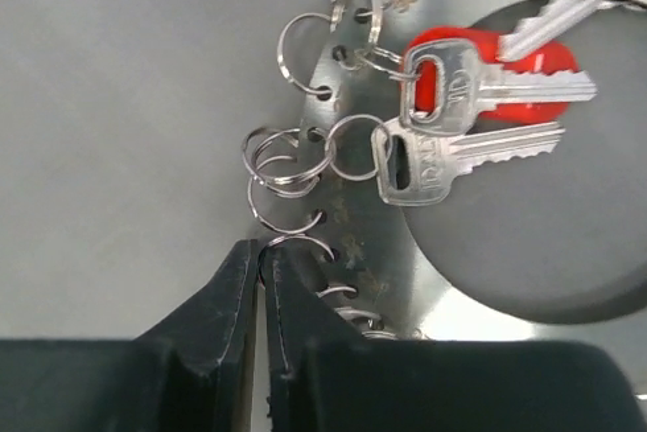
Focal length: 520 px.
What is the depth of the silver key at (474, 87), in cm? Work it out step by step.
Real size ≈ 5.2 cm
Edges: (404, 87), (594, 87)
Apparent size = 594 − 404 = 190 px
Distance from the camera = focal length × real size / apparent size = 520 × 5.2 / 190 = 14.2 cm
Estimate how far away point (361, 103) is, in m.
0.142
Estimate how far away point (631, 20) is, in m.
0.134
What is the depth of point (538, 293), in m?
0.149
